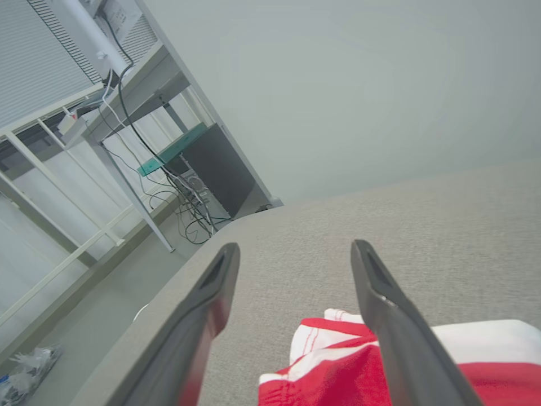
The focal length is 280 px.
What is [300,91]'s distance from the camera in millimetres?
586

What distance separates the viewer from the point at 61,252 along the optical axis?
1.52 metres

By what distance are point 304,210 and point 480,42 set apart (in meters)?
0.38

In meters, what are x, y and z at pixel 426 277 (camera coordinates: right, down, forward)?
(0.133, 0.064, 0.227)

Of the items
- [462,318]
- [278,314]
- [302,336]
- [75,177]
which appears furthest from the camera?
[75,177]

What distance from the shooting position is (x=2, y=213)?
139.5cm

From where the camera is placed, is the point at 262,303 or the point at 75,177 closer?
the point at 262,303

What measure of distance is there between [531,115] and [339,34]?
35.0 cm

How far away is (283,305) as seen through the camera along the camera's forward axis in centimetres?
30.3

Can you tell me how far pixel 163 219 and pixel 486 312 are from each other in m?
1.74

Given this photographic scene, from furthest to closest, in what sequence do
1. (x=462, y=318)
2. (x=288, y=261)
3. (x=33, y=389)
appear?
(x=33, y=389) → (x=288, y=261) → (x=462, y=318)

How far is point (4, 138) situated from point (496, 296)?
1944mm

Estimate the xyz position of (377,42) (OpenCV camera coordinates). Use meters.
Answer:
(0.185, -0.279, 0.460)

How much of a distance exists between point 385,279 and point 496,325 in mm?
150

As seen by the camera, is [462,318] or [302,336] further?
[302,336]

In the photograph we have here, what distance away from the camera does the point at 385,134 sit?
55.6 centimetres

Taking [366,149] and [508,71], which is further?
[366,149]

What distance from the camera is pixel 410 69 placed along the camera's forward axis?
46.2 centimetres

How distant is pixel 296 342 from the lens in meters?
0.24

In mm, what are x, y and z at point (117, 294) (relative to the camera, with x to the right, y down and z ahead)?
(-705, 423, 1319)

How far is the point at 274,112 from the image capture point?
2.133 feet

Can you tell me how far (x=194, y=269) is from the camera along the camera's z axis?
1.729 ft

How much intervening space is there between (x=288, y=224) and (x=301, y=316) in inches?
8.15
